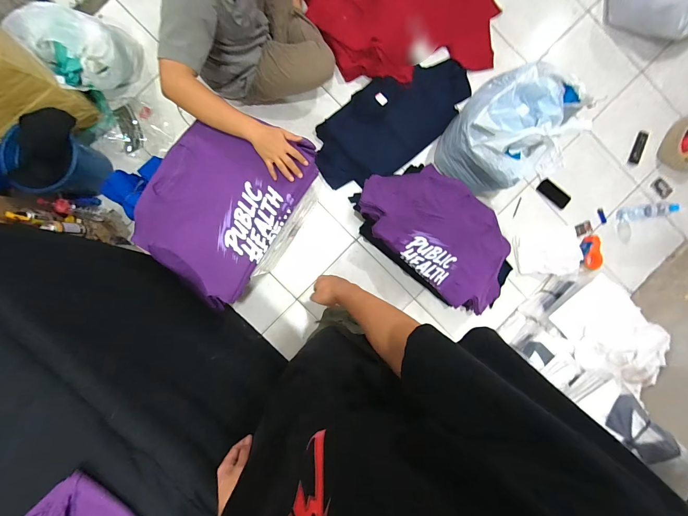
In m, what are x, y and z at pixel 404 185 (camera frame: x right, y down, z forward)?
(0.234, -0.283, 1.140)

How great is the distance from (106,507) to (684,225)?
2271 millimetres

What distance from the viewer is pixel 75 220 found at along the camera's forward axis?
1269mm

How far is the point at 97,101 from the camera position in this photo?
126.3 cm

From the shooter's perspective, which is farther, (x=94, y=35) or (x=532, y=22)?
(x=532, y=22)

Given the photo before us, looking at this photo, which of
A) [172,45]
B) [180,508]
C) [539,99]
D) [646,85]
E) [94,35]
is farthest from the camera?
[646,85]

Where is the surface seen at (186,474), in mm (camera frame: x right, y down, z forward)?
(-322, 442, 599)

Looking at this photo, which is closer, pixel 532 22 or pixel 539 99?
pixel 539 99

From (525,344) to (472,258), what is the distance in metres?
0.427

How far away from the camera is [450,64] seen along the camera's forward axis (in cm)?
128.0

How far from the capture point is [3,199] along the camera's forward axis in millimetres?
1193

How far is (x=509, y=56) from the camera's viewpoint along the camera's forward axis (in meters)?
1.310

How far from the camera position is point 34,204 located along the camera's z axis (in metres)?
1.202

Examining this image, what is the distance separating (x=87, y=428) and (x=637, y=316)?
5.609ft

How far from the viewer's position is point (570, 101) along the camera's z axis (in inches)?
40.27

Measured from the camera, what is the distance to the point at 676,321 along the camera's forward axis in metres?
1.102

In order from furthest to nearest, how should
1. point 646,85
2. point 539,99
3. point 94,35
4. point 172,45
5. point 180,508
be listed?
point 646,85 > point 94,35 > point 539,99 > point 172,45 > point 180,508

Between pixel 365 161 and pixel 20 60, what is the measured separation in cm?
126.4

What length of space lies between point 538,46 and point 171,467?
6.542 ft

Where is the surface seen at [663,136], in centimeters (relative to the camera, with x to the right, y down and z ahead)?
(138.5, -52.7, 127.0)

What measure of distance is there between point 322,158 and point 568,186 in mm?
1134

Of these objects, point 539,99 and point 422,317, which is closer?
point 539,99

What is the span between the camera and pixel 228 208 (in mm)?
901
